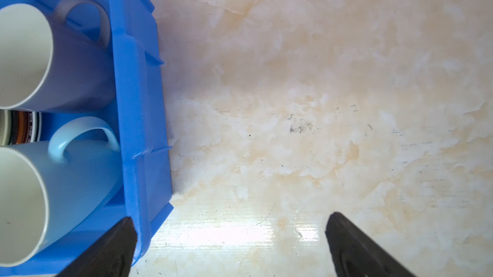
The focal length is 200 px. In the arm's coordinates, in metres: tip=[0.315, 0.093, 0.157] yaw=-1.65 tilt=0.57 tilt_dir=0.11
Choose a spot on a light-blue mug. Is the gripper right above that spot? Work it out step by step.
Light-blue mug: pixel (32, 188)
Going straight down, the gripper lands at: (244, 168)
Offset right in the picture ~ -0.192 m
Offset up in the picture ~ -0.006 m
Picture right, in the arm's axes = (cos(yaw), sin(yaw)) = (cos(-1.65), sin(-1.65)) = (-0.079, -0.997)
Picture up, in the arm's axes = (-sin(yaw), cos(yaw)) = (0.997, -0.079)
Move = offset right * picture right + offset up * picture up = -0.192 * (-0.079, -0.997) + (-0.006) * (0.997, -0.079) = (0.009, 0.192) m
Goal = tip + move = (0.315, 0.093) + (0.009, 0.192) = (0.324, 0.285) m
Distance to move = sqrt(0.009**2 + 0.192**2) = 0.192 m
Lined up (within 0.02 m)? 0.192 >= 0.02, so no
